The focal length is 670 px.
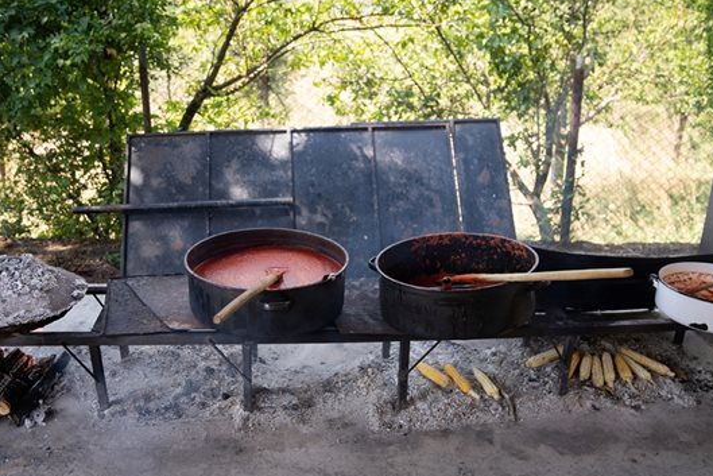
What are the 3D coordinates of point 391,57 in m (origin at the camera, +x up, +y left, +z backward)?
(2.46, -0.48, -9.21)

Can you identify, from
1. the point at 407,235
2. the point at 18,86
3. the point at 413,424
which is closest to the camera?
the point at 413,424

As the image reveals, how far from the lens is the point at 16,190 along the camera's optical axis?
8.18 m

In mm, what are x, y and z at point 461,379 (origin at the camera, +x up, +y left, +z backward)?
(-982, -729, -4664)

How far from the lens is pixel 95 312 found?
577cm

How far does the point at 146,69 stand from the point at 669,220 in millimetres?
8452

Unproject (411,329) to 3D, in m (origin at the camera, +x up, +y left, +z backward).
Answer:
(-0.52, -0.32, -3.84)

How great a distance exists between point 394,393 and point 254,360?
1118 millimetres

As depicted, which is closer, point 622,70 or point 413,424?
point 413,424

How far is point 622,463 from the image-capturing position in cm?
403

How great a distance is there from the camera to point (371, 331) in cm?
400

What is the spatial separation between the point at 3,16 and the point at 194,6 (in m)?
2.25

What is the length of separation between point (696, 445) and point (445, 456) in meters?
1.56

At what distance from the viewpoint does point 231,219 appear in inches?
203

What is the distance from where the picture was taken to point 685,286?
443 centimetres

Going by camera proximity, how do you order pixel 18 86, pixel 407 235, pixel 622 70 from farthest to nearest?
pixel 622 70
pixel 18 86
pixel 407 235

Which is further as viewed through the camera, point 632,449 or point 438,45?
point 438,45

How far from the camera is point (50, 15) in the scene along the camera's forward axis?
247 inches

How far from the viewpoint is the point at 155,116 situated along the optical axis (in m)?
7.55

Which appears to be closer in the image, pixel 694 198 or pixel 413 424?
pixel 413 424

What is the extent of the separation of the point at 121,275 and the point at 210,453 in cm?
154

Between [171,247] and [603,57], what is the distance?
20.7 ft

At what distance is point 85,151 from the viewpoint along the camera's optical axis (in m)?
7.76
